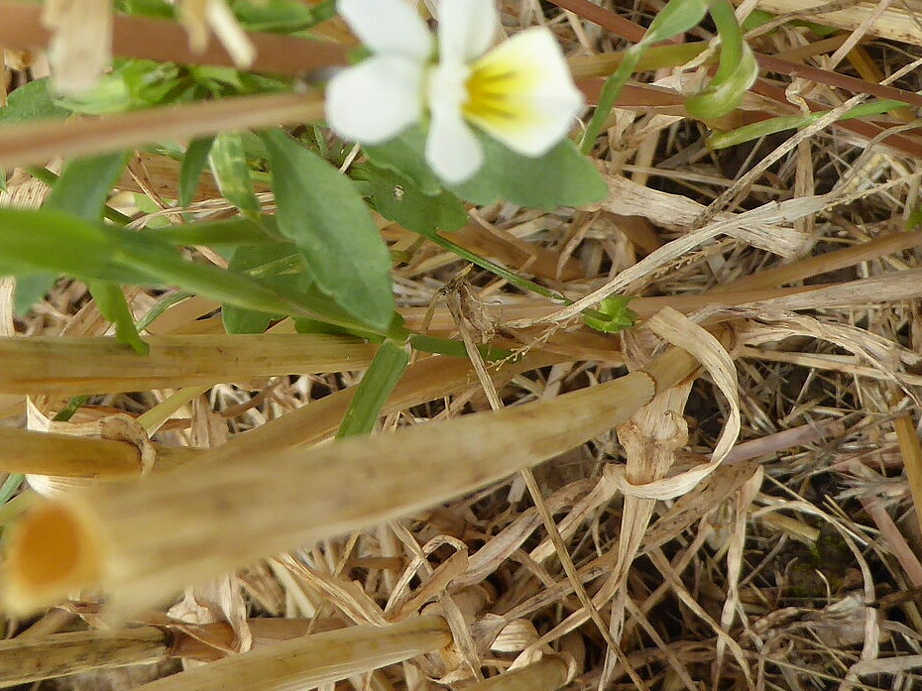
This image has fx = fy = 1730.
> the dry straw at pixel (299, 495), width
The dry straw at pixel (299, 495) is approximately 0.2 inches in width.
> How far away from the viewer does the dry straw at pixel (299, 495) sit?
The distance between the lens and the dry straw at pixel (299, 495) is 4.3 inches.
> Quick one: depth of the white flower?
The range from the camera to the white flower is 4.8 inches.
